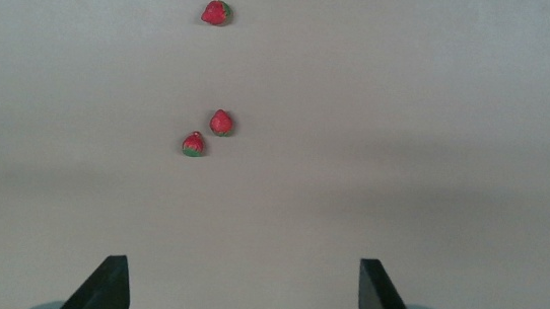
Move the end effector until it points at the red strawberry seen at (217, 14) — how far in each direction, sideways and vertical? Report lengths in centimetres.
Left by 6.1 cm, up by 16.3 cm.

Along the tool's pointing axis, how far past the tip is the red strawberry seen at (217, 14)? Report lengths in centimetres.
38.7 cm.

